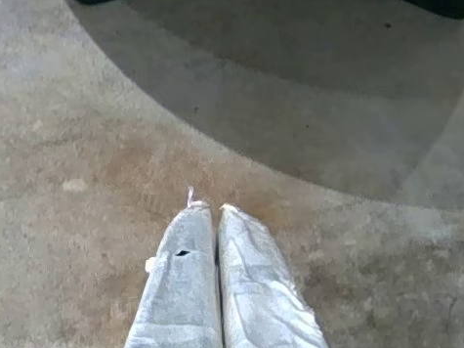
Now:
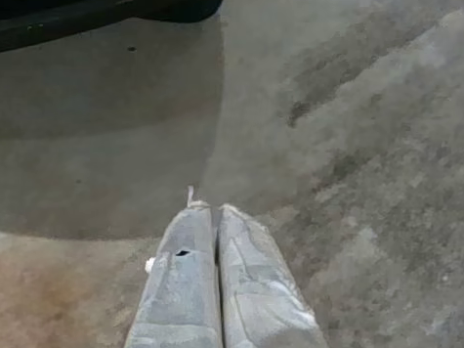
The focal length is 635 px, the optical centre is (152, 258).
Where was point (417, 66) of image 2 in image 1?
out of view
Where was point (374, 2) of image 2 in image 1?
out of view
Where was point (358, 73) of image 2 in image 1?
out of view
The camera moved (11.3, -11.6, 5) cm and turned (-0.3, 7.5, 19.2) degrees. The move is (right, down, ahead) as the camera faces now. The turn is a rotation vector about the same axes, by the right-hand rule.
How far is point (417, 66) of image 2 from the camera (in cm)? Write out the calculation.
Same point in image 1: out of view, so can't triangulate
Depth by eye ≈ 84.4 cm
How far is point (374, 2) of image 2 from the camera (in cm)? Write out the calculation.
Same point in image 1: out of view, so can't triangulate
Depth by eye ≈ 88.2 cm
